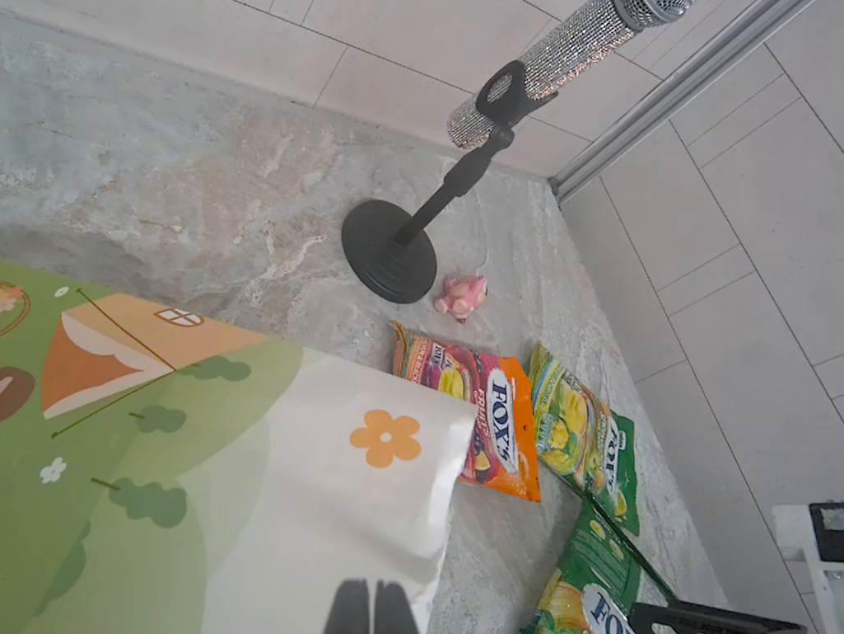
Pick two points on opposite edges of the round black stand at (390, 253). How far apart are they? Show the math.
True span ≈ 11.3 cm
Opposite edges: (352, 210), (426, 293)
Span in pixels = √((426 - 352)² + (293 - 210)²) = 111 px
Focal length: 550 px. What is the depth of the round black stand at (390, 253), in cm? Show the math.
Distance from the camera = focal length · true span / span in pixels = 550 · 11.3 / 111 = 56.0 cm
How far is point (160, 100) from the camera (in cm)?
52.3
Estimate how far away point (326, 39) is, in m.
0.601
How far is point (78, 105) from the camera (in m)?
0.473
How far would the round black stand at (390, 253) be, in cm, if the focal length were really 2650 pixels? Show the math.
Distance from the camera = focal length · true span / span in pixels = 2650 · 11.3 / 111 = 269.8 cm
